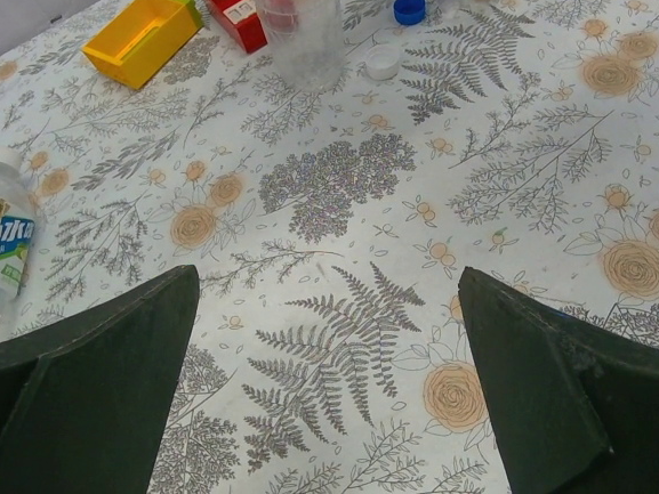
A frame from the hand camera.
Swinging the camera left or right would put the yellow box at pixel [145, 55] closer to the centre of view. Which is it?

left

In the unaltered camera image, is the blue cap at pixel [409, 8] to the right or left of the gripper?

right

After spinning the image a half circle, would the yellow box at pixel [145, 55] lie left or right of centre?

right

